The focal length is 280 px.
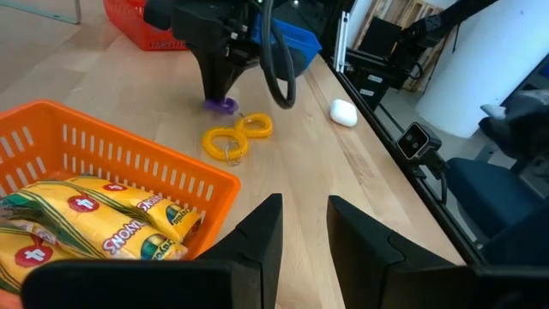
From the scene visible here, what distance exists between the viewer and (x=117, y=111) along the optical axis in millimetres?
323

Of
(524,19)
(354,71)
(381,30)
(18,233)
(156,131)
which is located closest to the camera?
(18,233)

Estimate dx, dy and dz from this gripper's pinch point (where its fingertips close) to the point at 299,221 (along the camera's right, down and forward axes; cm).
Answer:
(1.2, 4.4, 16.2)

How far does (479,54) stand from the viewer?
256.8 centimetres

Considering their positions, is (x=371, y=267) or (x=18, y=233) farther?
(x=18, y=233)

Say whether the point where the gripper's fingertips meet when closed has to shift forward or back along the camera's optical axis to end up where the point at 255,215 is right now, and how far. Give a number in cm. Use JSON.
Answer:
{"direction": "back", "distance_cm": 2.6}

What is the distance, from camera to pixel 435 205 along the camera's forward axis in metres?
0.356

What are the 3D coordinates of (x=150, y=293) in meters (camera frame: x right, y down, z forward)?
(-0.017, 0.018, 0.036)

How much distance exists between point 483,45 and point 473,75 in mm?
276

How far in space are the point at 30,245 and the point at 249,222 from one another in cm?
17.4

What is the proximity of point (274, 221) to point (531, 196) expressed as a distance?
163.2 centimetres

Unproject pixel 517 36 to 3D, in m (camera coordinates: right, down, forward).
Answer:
(2.063, -1.039, 2.352)

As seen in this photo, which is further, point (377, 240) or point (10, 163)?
point (10, 163)

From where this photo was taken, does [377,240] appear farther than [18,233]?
No

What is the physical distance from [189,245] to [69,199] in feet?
0.272

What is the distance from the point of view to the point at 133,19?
1.505 ft

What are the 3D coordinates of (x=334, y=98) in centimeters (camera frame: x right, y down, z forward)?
(11.5, -12.0, 55.8)

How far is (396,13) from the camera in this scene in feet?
9.823

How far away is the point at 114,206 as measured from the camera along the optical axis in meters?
0.192

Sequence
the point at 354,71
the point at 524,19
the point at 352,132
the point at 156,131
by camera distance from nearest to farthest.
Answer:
the point at 156,131, the point at 352,132, the point at 354,71, the point at 524,19

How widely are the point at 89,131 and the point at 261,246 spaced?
0.694 feet

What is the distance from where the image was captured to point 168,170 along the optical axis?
0.717ft

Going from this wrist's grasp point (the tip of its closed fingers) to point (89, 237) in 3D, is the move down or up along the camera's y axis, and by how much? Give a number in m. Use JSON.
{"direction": "down", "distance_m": 0.028}

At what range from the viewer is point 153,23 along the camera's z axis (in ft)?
1.042

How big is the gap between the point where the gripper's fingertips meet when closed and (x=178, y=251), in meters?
0.112

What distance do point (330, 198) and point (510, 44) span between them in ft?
10.572

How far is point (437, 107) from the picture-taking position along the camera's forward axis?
2.922m
